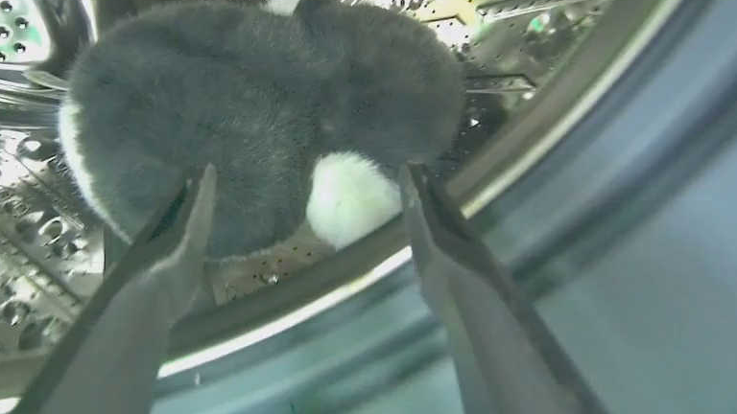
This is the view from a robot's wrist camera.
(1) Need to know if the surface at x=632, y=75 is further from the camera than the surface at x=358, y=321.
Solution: Nope.
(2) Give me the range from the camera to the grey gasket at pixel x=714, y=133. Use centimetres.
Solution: 11.7
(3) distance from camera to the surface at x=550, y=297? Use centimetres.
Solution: 13.5
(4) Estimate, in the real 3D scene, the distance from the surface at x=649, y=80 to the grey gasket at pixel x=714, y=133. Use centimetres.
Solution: 2.0
